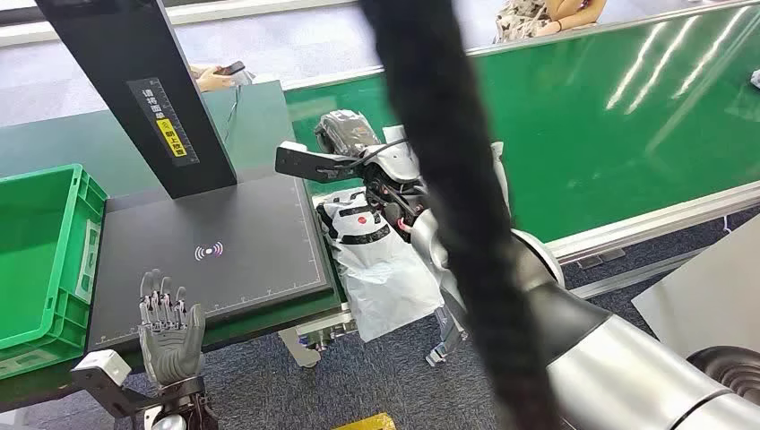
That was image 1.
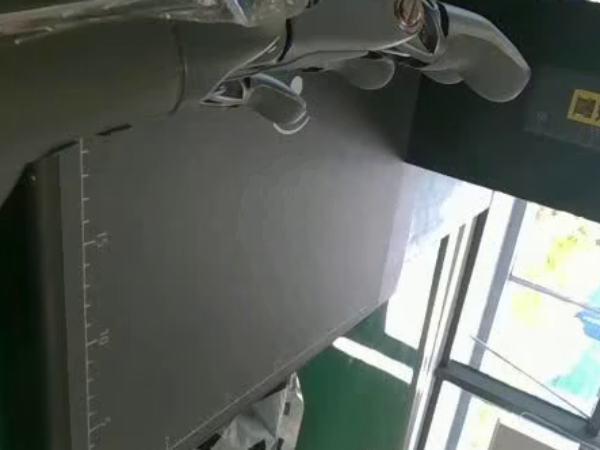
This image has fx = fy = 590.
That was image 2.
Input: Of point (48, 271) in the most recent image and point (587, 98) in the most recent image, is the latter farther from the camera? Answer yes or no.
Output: Yes
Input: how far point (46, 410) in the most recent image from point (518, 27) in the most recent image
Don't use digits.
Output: Thirty-four centimetres
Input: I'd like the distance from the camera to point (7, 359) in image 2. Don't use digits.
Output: Twenty-five centimetres
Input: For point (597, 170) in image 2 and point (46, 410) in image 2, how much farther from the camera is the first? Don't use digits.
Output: Eleven centimetres
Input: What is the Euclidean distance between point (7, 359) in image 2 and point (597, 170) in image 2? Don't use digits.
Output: Thirty-four centimetres
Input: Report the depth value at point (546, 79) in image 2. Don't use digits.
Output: Thirty-six centimetres
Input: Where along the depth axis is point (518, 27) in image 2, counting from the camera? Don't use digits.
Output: Thirty-seven centimetres
